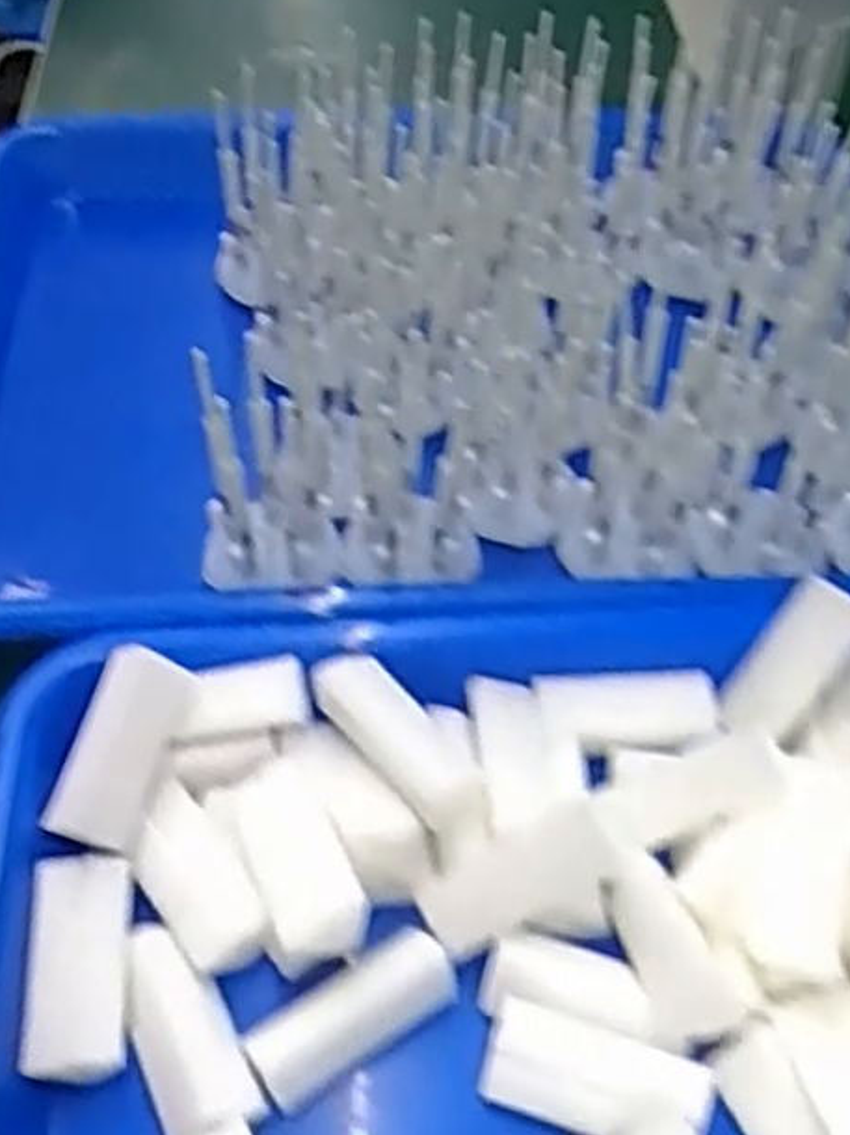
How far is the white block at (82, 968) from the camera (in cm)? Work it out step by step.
Edges: (82, 855), (70, 1083)
True size ≈ 5.0 cm
Size in pixels = √((82 - 70)² + (1083 - 855)²) = 228 px
Focal length ≈ 1290 px
Depth = focal length × true size / size in pixels = 1290 × 5.0 / 228 = 28.3 cm
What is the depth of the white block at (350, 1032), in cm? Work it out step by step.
Edges: (257, 1079), (445, 952)
True size ≈ 4.9 cm
Size in pixels = √((445 - 257)² + (1079 - 952)²) = 227 px
Depth = focal length × true size / size in pixels = 1290 × 4.9 / 227 = 27.8 cm
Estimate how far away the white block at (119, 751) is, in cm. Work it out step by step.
Edges: (162, 655), (84, 845)
True size ≈ 4.9 cm
Size in pixels = √((162 - 84)² + (845 - 655)²) = 205 px
Depth = focal length × true size / size in pixels = 1290 × 4.9 / 205 = 30.8 cm
